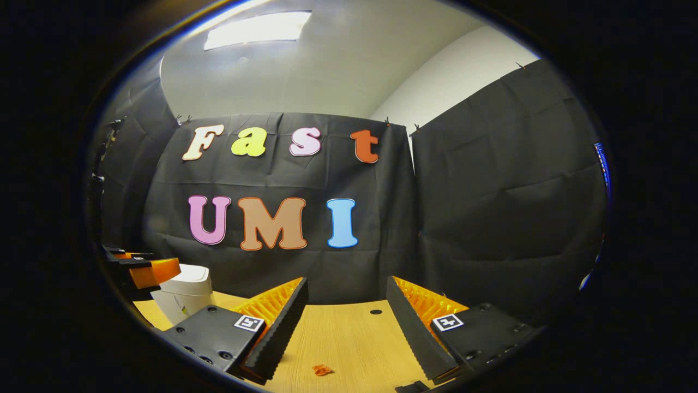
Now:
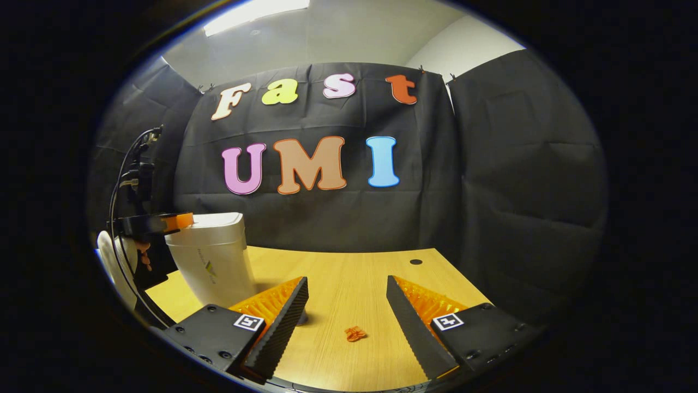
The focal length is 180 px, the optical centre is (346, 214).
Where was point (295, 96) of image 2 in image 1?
[263, 149]
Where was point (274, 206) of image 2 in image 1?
[237, 258]
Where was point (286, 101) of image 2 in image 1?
[253, 153]
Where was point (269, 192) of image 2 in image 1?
[233, 247]
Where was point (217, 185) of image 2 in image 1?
[182, 230]
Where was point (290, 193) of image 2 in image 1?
[253, 250]
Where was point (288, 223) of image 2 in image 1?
[250, 279]
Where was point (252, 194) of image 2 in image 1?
[216, 245]
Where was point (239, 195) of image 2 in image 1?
[204, 244]
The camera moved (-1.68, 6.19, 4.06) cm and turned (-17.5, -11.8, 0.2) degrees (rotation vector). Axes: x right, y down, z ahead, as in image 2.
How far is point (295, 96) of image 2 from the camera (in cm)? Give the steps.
In image 1: (263, 149)
Lens distortion: too large to triangulate
Estimated depth ≈ 78.9 cm
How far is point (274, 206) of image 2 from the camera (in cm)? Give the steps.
In image 1: (237, 258)
Lens distortion: too large to triangulate
Estimated depth ≈ 85.8 cm
